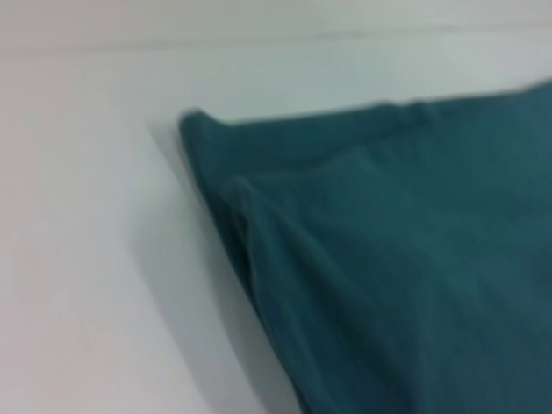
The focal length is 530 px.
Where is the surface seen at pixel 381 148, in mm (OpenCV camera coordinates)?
(64, -36, 328)

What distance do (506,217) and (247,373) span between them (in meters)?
0.189

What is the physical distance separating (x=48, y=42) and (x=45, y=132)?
3.11 inches

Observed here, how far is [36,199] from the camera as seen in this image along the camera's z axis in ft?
0.850

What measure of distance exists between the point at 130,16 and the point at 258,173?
0.515 ft

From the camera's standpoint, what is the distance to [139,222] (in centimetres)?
26.8

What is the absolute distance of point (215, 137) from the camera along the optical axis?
315 mm

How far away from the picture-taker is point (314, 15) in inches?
17.66

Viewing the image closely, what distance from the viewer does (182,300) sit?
0.812ft

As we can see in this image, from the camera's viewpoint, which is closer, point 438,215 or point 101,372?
point 101,372

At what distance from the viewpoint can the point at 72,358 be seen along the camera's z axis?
0.217m

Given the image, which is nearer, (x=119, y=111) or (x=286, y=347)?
(x=286, y=347)

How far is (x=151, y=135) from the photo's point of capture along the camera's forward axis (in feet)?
1.010

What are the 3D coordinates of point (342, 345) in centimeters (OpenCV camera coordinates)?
(2.9, 6.0, 23.1)

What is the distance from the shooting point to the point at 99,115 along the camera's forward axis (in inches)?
12.04

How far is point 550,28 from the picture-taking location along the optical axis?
1.908ft

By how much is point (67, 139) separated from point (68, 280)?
0.289ft

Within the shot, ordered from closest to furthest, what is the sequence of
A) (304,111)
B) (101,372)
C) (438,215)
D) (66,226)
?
(101,372) < (66,226) < (438,215) < (304,111)

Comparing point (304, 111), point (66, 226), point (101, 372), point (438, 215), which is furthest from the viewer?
point (304, 111)

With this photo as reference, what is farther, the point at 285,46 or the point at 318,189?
the point at 285,46

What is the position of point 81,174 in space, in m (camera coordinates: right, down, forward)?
(-0.100, -0.017, 0.276)

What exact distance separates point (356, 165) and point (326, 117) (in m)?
0.074

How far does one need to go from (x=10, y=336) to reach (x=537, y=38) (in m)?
0.553
